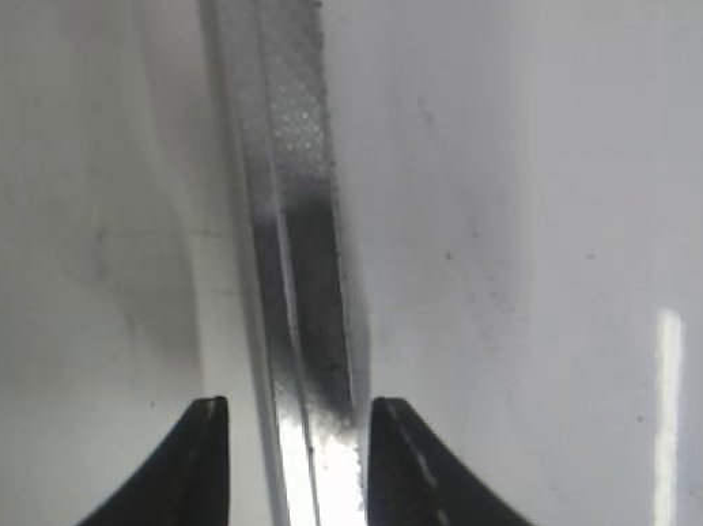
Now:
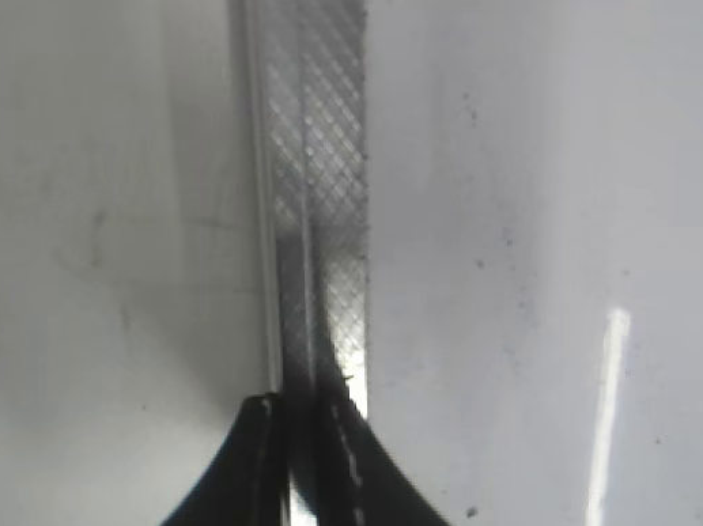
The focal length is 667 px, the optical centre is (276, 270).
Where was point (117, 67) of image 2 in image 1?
[109, 100]
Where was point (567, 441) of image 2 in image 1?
[551, 422]
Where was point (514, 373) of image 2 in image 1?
[492, 358]
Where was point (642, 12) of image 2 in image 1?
[583, 19]
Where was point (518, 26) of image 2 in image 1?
[468, 39]
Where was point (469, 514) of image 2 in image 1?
hidden
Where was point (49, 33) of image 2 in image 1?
[48, 74]
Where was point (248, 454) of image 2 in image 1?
on the gripper
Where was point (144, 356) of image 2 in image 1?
[148, 359]
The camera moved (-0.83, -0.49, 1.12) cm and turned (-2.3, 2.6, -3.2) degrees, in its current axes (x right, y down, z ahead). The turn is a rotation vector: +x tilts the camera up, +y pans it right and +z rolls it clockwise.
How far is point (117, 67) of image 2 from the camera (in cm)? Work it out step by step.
Same point in image 1: (109, 100)
Lens distortion: small
Corrected for the turn = (109, 100) rotated by (2.3, -2.6, 3.2) degrees = (85, 59)
Disparity in x = 85 − 117 = -32 px
Pixels from centre = 85 − 276 = -191 px
Depth = (focal length × move right − pixels from centre × move ahead) / disparity = (667 × (-0.83) − (-191) × 1.12) / (-32) = (-553.61 − (-213.92)) / (-32) = -339.69 / (-32) = 10.6 cm
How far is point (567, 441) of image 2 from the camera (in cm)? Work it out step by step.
Same point in image 1: (551, 422)
Lens distortion: small
Corrected for the turn = (551, 422) rotated by (2.3, -2.6, 3.2) degrees = (506, 406)
Disparity in x = 506 − 567 = -61 px
Pixels from centre = 506 − 276 = 230 px
Depth = (focal length × move right − pixels from centre × move ahead) / disparity = (667 × (-0.83) − 230 × 1.12) / (-61) = (-553.61 − 257.6) / (-61) = -811.21 / (-61) = 13.3 cm
